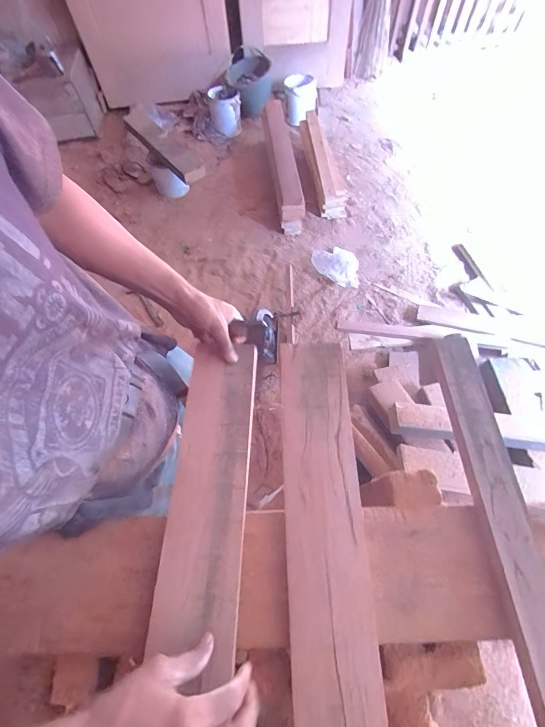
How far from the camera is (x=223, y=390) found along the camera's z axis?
534 mm

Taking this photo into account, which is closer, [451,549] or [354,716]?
[354,716]

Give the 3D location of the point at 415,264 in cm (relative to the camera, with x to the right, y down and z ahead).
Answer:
(60.9, -42.0, 147.7)

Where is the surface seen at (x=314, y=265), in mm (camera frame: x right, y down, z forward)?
(178, -420, 1489)

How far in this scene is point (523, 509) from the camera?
0.450 meters

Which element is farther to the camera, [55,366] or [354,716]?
[354,716]

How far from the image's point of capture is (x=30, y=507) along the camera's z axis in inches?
9.76

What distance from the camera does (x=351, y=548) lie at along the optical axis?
432mm

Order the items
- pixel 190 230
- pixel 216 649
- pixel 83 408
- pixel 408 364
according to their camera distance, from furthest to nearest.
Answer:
pixel 190 230 → pixel 408 364 → pixel 216 649 → pixel 83 408

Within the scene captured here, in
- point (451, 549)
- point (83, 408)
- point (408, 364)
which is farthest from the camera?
point (408, 364)

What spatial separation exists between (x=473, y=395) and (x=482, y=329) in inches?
34.68

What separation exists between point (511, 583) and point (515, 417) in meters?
0.854

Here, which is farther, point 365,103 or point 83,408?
point 365,103

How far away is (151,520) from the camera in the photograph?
18.44 inches

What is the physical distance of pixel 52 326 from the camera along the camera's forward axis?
23.7cm

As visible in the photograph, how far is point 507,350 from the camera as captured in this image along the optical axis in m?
1.205

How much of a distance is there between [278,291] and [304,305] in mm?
129

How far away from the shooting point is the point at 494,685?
2.668 feet

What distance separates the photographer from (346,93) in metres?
1.785

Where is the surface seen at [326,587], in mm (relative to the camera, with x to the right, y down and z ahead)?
(65, 274, 413)

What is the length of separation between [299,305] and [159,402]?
1.098 m

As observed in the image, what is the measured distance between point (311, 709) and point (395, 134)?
235.6 cm

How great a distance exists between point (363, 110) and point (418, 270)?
0.917 m
